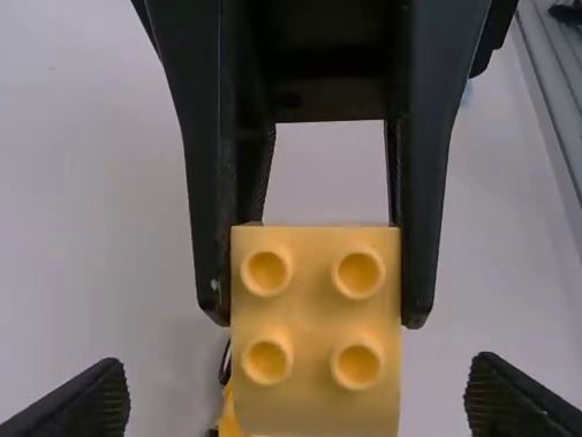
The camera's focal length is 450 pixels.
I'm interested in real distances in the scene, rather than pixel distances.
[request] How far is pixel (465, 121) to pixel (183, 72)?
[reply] 448 mm
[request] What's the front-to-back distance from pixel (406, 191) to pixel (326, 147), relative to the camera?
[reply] 290 mm
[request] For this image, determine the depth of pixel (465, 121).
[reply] 476 mm
